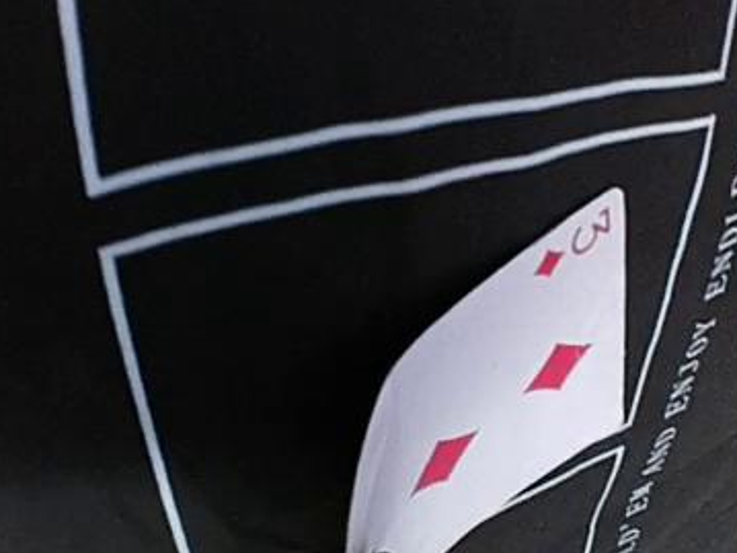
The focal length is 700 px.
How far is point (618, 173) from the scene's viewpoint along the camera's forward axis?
10.0cm

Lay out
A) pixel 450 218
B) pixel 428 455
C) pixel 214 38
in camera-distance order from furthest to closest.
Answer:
pixel 428 455
pixel 450 218
pixel 214 38

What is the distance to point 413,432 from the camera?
105 mm

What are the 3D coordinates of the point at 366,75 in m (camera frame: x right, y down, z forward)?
(0.000, -0.021, 0.073)

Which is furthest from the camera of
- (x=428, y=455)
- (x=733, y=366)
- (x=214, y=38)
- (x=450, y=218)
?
(x=733, y=366)

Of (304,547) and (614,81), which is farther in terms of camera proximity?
(304,547)

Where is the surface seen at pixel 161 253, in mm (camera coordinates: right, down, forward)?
(-22, -2, 72)

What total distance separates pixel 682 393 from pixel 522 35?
10.2 cm

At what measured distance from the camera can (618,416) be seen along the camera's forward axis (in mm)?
137

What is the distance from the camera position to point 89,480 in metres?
0.083

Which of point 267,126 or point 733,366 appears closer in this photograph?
point 267,126

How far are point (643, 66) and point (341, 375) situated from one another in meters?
0.060

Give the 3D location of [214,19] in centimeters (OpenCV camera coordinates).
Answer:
(-1.5, -2.4, 6.2)

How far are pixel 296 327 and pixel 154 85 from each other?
36 mm

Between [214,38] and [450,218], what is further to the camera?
[450,218]

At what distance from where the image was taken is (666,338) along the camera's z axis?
0.131 meters

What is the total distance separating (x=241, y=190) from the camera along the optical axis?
0.240 ft

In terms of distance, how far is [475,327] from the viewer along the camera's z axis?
10.0 cm

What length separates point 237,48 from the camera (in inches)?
2.56

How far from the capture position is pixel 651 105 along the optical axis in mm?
96

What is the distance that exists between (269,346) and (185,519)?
0.031 meters

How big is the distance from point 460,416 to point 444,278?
0.090ft

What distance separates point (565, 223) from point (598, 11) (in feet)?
0.102
